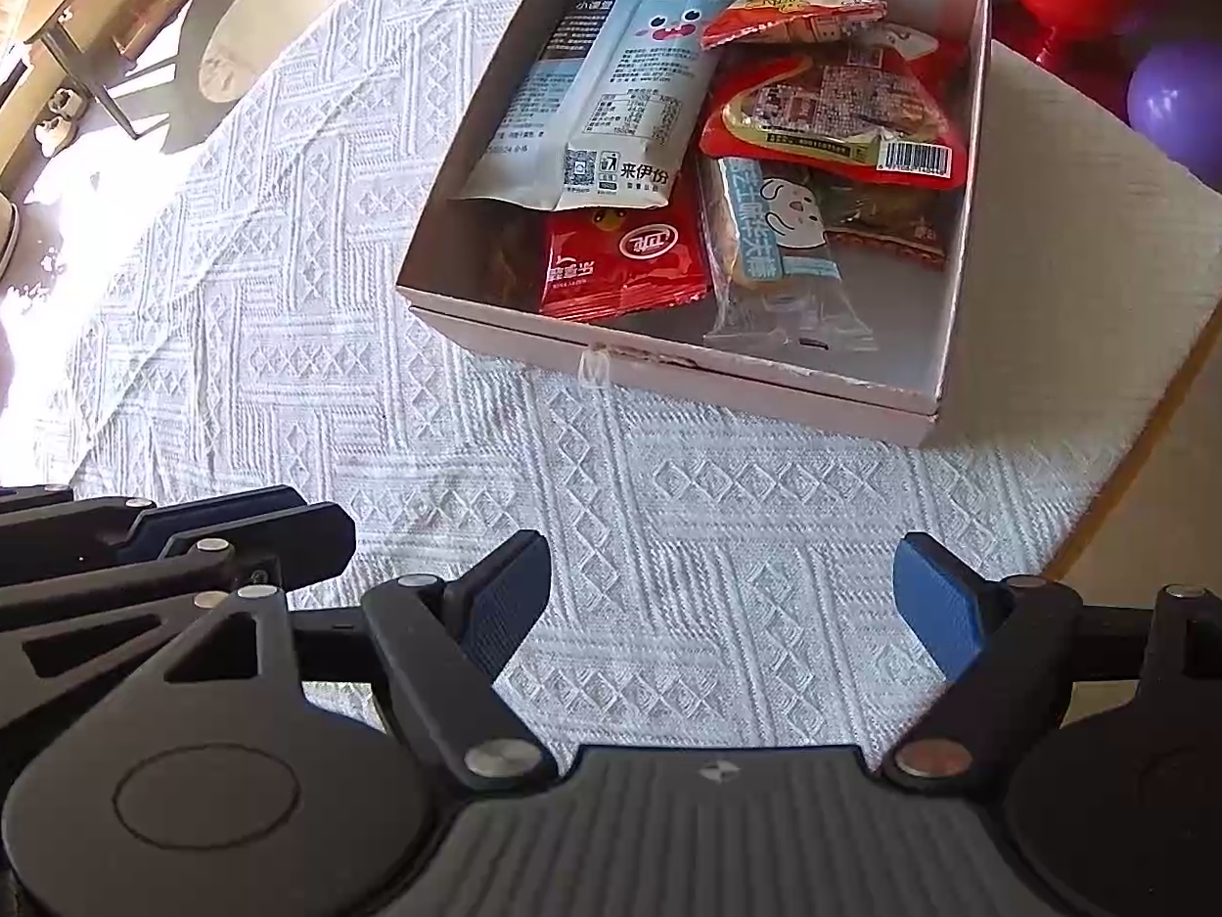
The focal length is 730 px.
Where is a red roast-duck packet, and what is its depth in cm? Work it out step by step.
Location: (611, 260)
Edge pixels: (547, 265), (700, 233)
Size in pixels = √((700 - 547)² + (265 - 233)²) = 156 px
Real size ≈ 5.9 cm
Depth = focal length · real size / size in pixels = 730 · 5.9 / 156 = 27.6 cm
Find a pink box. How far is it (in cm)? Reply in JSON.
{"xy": [882, 393], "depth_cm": 21.8}
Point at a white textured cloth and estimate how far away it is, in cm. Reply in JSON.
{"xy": [719, 606], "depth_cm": 27.1}
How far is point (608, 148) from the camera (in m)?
0.255
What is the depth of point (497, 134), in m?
0.274
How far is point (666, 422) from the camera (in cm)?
29.4
